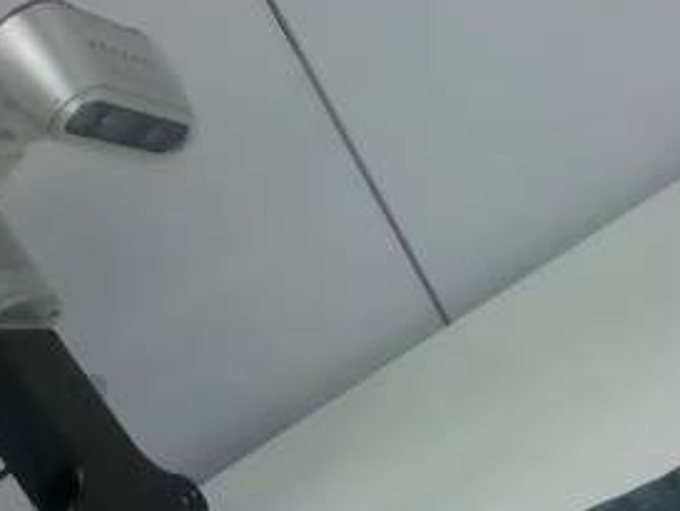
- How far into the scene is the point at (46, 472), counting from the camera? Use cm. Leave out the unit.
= 49.8
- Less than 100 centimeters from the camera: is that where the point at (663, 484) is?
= yes
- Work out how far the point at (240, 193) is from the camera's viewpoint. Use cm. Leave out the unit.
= 85.5
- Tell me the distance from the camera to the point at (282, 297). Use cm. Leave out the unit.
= 87.1
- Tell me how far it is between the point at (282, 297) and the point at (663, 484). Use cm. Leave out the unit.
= 33.9
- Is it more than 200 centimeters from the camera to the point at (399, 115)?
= no
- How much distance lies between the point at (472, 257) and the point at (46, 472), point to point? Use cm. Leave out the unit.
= 44.2
